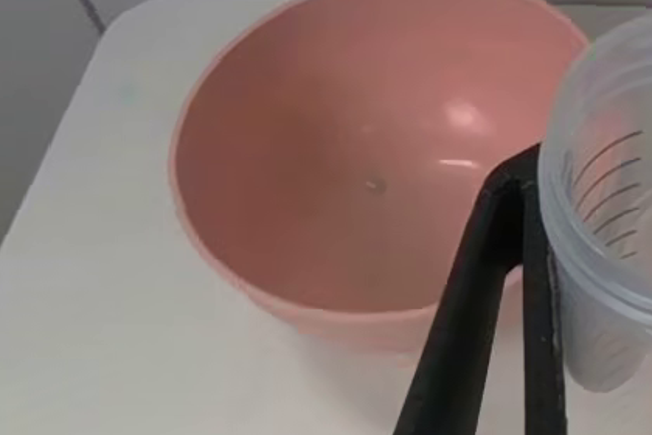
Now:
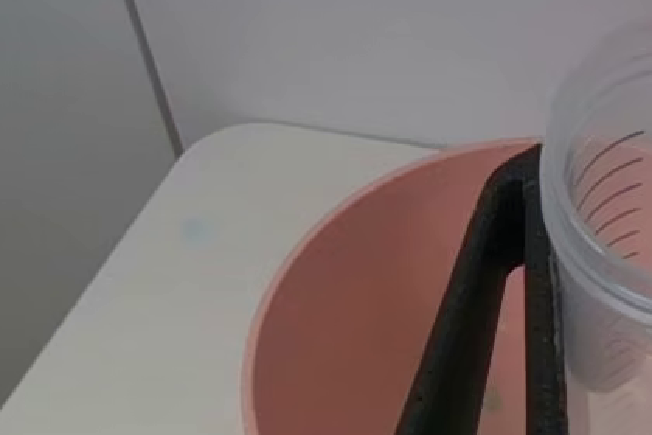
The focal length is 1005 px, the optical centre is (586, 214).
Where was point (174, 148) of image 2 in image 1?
[94, 24]
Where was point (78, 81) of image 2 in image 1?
out of view
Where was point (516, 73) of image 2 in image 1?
out of view
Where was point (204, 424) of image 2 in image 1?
[160, 236]
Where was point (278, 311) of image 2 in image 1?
[191, 132]
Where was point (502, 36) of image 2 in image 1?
out of view
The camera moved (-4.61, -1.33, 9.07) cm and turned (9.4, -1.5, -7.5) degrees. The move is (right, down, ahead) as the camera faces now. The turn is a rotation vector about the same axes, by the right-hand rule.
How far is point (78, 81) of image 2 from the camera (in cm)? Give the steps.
In image 1: out of view, so can't triangulate
Depth ~ 40.0 cm
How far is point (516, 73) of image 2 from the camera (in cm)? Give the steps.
In image 1: out of view, so can't triangulate
Depth ~ 36.4 cm
